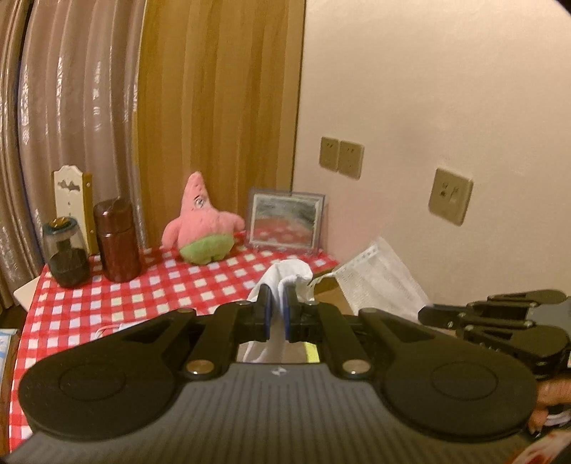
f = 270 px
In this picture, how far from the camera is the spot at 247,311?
9.9 cm
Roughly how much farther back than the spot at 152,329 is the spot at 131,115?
114.9 cm
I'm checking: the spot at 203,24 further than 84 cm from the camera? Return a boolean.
False
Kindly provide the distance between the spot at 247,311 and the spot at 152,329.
3.7 cm
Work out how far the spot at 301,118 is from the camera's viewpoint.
81.8 cm
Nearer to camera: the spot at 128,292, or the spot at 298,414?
The spot at 298,414
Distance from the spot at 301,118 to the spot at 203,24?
43.8 cm
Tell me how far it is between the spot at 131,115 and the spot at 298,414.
158.3 cm
